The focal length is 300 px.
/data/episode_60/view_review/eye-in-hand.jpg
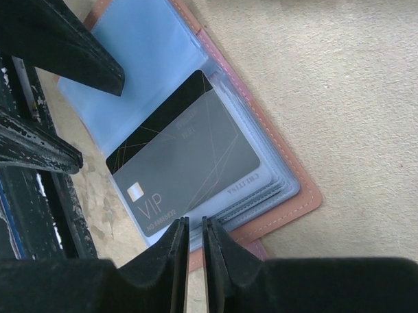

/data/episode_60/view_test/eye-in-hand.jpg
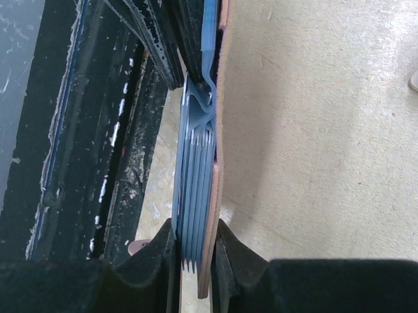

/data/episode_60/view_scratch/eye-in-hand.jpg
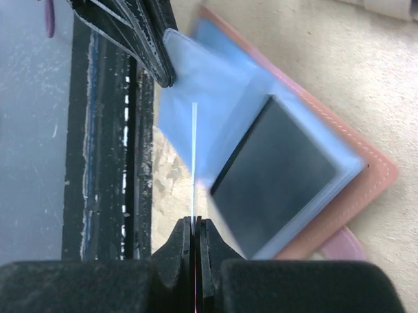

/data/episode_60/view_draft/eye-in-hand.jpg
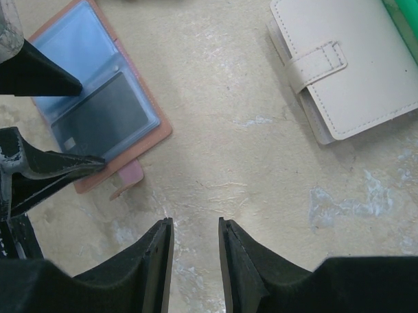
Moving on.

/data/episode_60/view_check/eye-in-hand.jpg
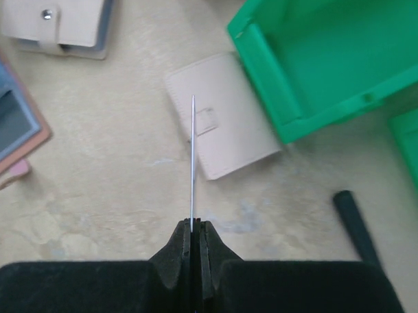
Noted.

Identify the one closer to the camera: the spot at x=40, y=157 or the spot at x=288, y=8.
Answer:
the spot at x=288, y=8
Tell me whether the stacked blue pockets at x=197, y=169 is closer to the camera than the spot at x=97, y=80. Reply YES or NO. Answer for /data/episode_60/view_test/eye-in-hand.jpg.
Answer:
YES
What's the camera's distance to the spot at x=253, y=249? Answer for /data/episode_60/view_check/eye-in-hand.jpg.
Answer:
286 millimeters
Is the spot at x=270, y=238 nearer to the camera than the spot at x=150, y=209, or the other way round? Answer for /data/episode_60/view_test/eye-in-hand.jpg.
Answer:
the spot at x=270, y=238
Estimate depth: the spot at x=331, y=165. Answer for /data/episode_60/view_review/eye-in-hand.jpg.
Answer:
134 millimeters
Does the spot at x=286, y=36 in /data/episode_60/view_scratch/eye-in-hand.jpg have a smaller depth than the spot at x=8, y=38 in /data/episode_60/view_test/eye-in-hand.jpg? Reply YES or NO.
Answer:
YES
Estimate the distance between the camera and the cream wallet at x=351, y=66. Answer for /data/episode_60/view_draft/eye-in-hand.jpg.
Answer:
192 millimeters
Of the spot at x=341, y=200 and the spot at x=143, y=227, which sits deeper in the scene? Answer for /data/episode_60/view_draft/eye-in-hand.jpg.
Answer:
the spot at x=143, y=227
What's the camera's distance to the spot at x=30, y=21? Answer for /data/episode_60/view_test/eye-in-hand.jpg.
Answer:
271 millimeters
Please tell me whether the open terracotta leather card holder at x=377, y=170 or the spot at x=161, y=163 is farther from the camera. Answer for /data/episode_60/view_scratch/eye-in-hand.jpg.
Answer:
the spot at x=161, y=163
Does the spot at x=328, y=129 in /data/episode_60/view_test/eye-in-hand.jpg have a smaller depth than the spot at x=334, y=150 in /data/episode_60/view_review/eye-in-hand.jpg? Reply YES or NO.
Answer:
NO
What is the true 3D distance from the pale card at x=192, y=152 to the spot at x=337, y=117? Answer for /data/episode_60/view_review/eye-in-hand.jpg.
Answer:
68 millimeters
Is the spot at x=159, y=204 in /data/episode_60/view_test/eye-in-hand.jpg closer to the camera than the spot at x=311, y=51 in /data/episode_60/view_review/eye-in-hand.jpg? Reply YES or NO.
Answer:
NO
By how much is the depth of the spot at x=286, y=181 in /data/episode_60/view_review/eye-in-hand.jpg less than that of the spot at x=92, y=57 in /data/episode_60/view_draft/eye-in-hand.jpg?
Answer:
135 millimeters
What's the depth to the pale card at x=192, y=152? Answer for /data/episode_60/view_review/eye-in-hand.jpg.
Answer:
148 millimeters
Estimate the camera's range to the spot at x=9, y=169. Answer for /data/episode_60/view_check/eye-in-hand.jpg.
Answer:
317 millimeters
